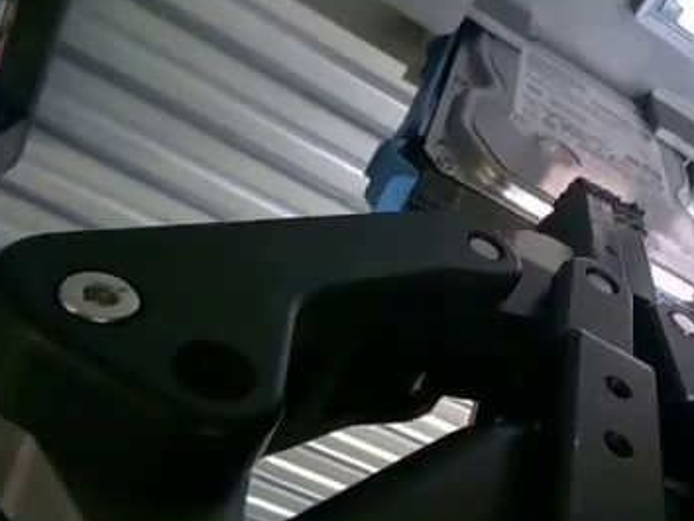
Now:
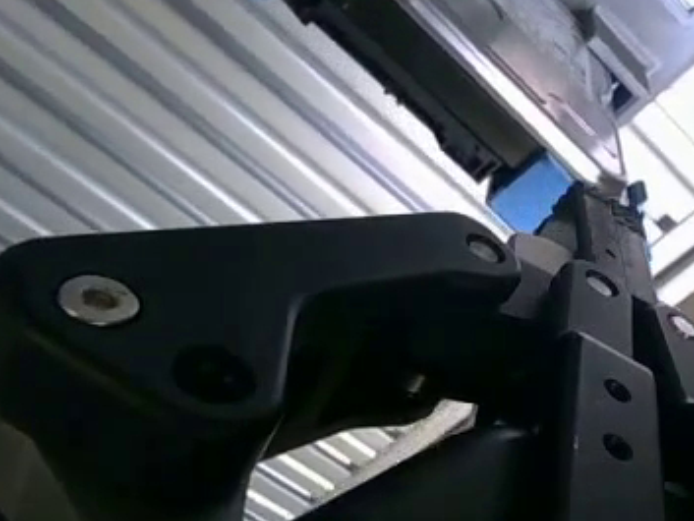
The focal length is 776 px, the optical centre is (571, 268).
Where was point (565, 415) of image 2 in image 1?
on the gripper
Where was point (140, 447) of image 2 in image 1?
on the gripper
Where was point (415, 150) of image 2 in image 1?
hidden
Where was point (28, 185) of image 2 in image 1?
hidden
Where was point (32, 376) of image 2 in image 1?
on the gripper
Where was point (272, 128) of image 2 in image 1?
hidden
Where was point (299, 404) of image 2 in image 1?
on the gripper
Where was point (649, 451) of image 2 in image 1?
on the gripper
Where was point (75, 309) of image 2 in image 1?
on the gripper
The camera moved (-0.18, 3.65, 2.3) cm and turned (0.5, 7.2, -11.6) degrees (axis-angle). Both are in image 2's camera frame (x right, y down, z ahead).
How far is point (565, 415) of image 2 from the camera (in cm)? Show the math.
Same point in image 1: it moves with the camera, so can't triangulate
Depth by eye ≈ 8.2 cm
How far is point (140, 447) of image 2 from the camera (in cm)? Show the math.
Same point in image 1: it moves with the camera, so can't triangulate
Depth by eye ≈ 6.4 cm
